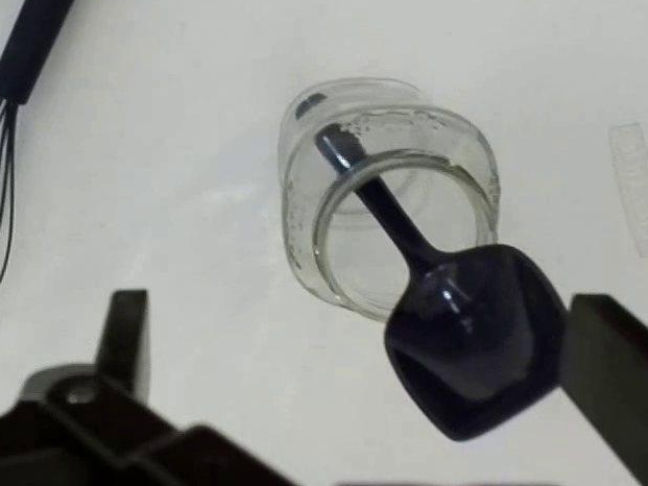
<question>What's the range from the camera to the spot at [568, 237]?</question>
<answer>It's roughly 18.1 in from the lens.</answer>
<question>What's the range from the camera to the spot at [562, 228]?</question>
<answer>It's roughly 18.1 in from the lens.</answer>
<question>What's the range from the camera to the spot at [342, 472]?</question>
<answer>It's roughly 19.6 in from the lens.</answer>
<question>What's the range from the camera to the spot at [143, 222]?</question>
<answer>It's roughly 17.2 in from the lens.</answer>
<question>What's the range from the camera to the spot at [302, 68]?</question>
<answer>It's roughly 16.4 in from the lens.</answer>
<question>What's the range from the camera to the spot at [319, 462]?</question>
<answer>It's roughly 19.5 in from the lens.</answer>
